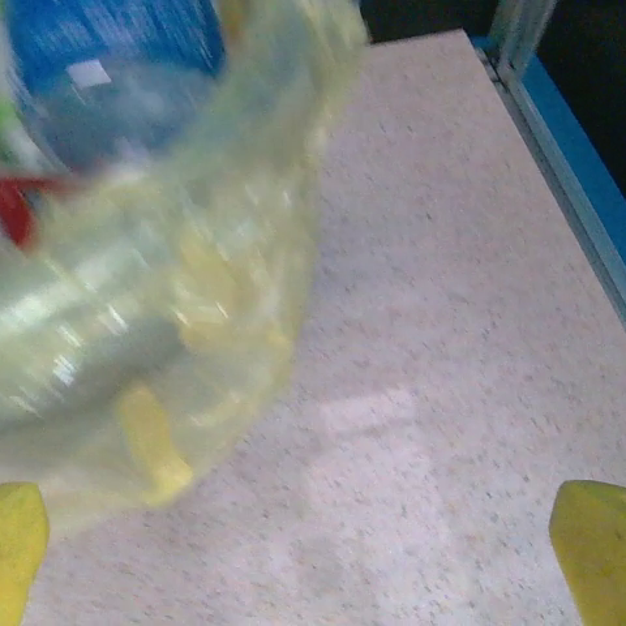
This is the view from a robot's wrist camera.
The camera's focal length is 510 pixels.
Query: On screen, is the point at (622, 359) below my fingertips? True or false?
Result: False.
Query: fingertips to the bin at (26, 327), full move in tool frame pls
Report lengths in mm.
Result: Left by 55 millimetres, up by 25 millimetres and forward by 23 millimetres.
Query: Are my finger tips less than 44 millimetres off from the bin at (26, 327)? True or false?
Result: False.
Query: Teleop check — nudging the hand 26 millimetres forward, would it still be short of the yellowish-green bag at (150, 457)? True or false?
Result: True.
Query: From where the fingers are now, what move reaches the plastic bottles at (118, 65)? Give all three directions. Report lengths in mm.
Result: Left by 48 millimetres, up by 73 millimetres and forward by 86 millimetres.
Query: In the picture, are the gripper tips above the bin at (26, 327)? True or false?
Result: False.
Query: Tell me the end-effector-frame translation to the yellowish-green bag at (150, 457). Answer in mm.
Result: Left by 42 millimetres, down by 31 millimetres and forward by 48 millimetres.
